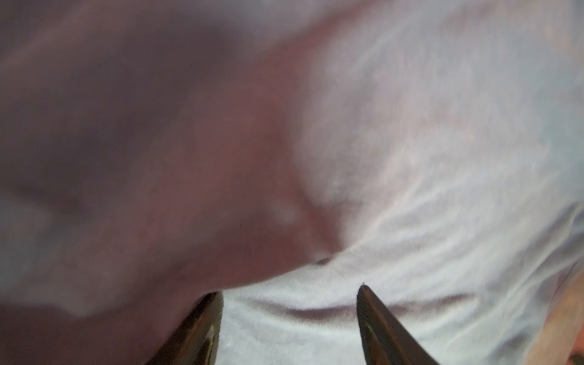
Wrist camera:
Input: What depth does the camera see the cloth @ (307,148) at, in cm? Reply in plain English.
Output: In this image, the depth of the cloth is roughly 9.8cm.
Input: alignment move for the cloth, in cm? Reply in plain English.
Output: For the TCP to aim directly at the cloth, the required in-plane correction is 0.8cm to the right and 5.6cm up.
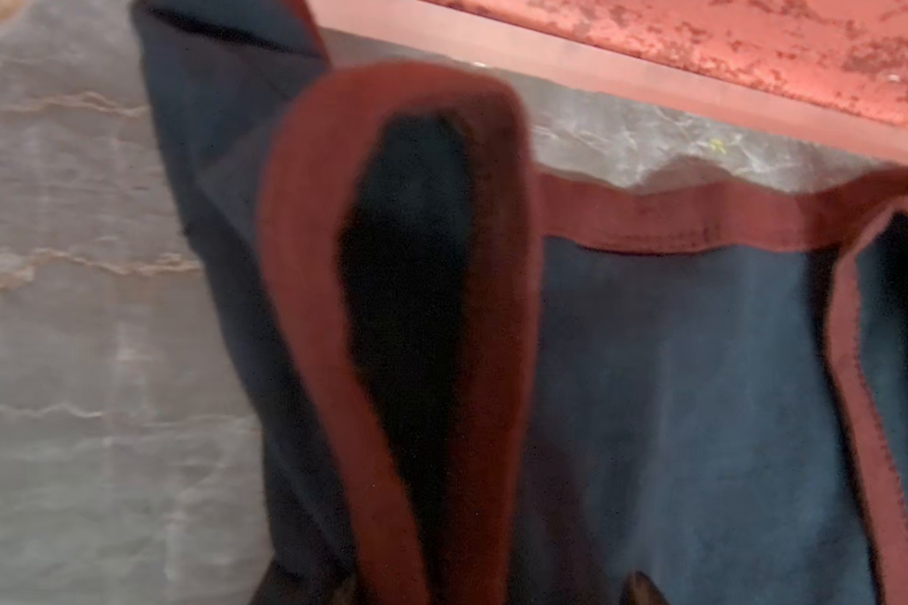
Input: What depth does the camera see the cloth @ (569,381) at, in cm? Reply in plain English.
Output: In this image, the depth of the cloth is roughly 12.3cm.
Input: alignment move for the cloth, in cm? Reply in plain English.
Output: For the TCP to aim directly at the cloth, the required in-plane correction is 1.8cm to the right and 1.7cm up.
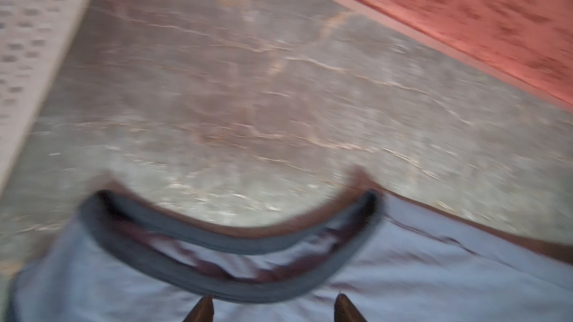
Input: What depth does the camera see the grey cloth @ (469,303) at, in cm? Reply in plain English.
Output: In this image, the depth of the grey cloth is roughly 22.1cm.
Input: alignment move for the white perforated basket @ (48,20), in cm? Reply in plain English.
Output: For the TCP to aim directly at the white perforated basket, the required in-plane correction is 18.0cm to the left and 12.3cm up.
